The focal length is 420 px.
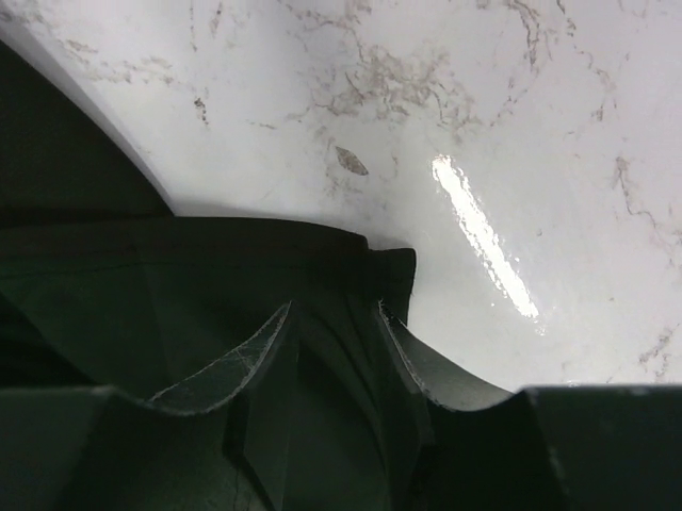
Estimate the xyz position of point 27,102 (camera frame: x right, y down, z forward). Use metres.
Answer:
(-0.107, -0.053, 0.141)

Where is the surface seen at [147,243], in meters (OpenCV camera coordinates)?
(-0.071, -0.005, 0.154)

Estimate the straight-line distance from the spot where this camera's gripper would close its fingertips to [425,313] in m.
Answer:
0.038

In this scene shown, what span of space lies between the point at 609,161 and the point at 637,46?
0.035 metres

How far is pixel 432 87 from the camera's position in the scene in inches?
5.39

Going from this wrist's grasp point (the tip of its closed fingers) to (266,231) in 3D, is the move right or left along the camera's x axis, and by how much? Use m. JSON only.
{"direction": "left", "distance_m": 0.025}

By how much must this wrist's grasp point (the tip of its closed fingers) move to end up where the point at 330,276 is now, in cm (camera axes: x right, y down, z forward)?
(-0.1, -1.3, 0.9)

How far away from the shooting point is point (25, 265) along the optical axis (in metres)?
0.154

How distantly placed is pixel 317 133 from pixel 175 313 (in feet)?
0.288

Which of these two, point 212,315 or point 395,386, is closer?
point 395,386

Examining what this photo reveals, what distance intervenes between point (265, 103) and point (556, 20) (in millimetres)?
96

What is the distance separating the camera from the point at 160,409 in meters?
0.041

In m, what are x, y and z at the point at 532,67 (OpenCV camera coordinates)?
(0.062, -0.061, 0.133)

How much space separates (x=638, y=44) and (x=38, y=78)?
0.645ft

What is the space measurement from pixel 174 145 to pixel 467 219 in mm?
109

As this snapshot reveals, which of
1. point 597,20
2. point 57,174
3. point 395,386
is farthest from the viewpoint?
point 57,174

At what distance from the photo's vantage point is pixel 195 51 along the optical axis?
0.458 feet

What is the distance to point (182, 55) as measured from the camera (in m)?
0.140

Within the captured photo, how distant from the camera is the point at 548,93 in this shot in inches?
5.30

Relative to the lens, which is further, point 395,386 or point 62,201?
point 62,201

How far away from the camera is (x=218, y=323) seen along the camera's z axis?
163 mm

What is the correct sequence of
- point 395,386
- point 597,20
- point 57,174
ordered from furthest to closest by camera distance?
point 57,174
point 597,20
point 395,386

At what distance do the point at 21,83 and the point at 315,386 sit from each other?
0.499 ft

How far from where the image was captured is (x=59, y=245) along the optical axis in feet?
0.503

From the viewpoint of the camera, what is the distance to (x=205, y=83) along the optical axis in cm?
14.2

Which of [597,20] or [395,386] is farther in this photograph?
[597,20]

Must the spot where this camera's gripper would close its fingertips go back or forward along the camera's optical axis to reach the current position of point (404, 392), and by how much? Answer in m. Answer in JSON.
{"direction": "back", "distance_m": 0.070}
